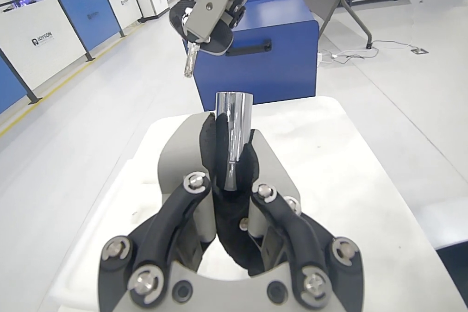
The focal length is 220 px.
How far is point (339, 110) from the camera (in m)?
0.617
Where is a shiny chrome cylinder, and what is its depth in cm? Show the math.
Location: (234, 128)
Opposite edges: (234, 91), (234, 190)
Apparent size = 190 - 91 = 99 px
Physical size: about 5.1 cm
Distance = focal length * physical size / apparent size = 220 * 5.1 / 99 = 11.3 cm
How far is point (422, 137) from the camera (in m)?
1.277
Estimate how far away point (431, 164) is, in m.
1.133
